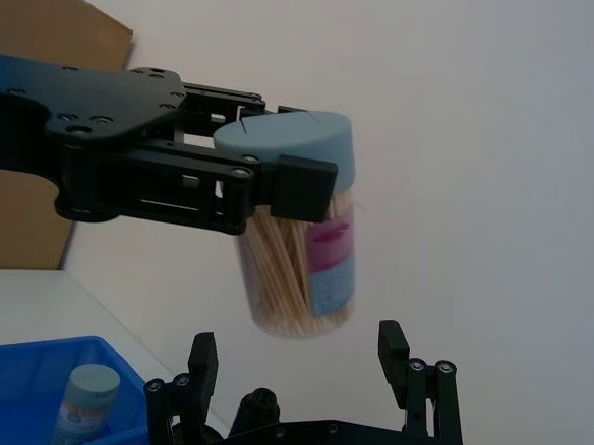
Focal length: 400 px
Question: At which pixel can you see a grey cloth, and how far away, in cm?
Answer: not visible

